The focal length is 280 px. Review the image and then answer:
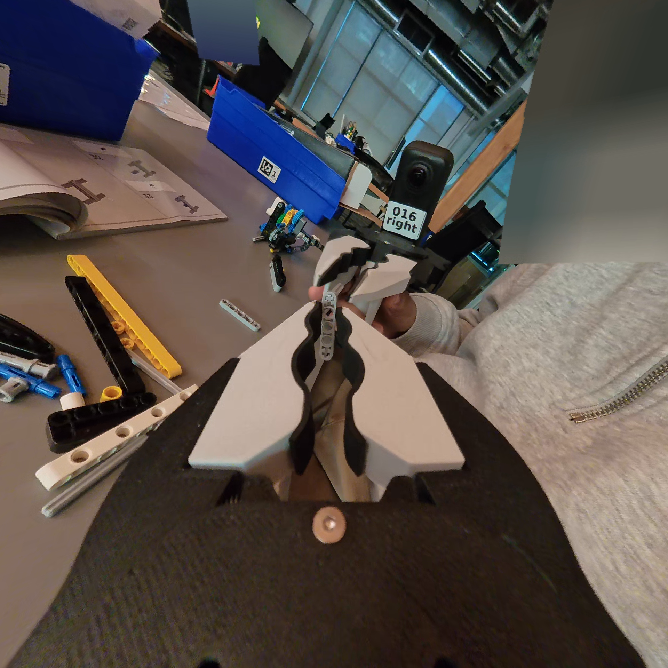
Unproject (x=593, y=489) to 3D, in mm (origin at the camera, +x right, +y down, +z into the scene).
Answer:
(127, 76, 137)

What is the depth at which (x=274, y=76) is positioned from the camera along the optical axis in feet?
6.881

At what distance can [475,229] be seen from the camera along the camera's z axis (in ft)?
5.459

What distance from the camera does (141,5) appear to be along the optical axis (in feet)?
0.801

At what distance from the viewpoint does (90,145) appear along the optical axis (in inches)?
10.97

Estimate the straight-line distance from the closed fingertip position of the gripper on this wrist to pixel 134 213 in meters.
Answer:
0.215

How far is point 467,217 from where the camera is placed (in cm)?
155.7

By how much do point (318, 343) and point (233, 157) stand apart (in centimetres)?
50.4

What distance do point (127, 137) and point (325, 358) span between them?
0.404 metres

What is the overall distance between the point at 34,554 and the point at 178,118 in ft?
2.191

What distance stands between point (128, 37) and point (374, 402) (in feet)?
1.270

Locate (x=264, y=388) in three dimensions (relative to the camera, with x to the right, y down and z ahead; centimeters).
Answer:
(-2.1, 1.6, 8.4)

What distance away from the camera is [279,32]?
4681 millimetres

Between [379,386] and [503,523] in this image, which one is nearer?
[503,523]

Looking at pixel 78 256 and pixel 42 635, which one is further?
pixel 78 256

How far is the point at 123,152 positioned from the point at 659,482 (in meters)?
0.493

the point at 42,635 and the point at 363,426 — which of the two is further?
the point at 363,426

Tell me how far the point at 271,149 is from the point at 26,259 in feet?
1.563

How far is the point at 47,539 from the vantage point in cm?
9.6

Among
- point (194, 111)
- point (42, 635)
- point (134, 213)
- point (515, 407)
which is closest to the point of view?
point (42, 635)

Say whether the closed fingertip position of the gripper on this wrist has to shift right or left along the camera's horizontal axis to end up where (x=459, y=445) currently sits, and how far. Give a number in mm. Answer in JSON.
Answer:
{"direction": "right", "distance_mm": 31}

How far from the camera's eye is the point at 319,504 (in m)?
0.053

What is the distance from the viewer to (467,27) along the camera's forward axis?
140.97 inches

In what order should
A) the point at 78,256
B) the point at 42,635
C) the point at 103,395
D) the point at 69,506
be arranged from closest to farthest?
the point at 42,635 < the point at 69,506 < the point at 103,395 < the point at 78,256

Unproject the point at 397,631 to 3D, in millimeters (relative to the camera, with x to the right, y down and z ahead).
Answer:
(9, 42, 39)

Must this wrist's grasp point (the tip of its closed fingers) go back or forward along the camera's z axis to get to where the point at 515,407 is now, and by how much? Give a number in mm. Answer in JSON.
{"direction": "forward", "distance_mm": 50}

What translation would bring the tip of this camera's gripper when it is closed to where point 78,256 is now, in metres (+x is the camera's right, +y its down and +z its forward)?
(-0.158, -0.033, 0.021)
